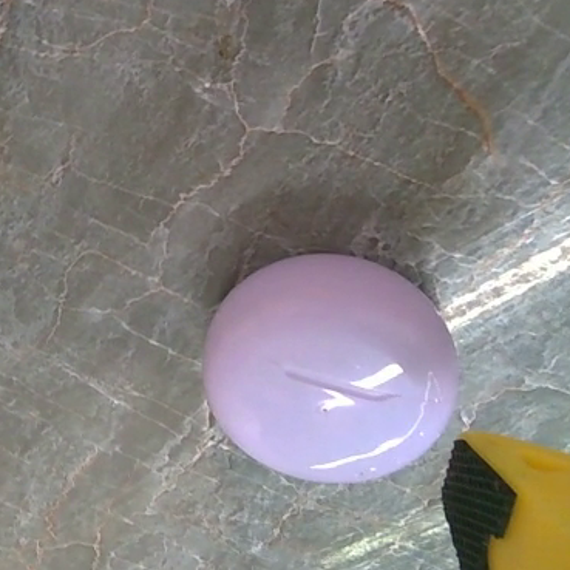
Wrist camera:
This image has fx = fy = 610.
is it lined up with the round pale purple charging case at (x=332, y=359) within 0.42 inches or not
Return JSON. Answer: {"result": false}
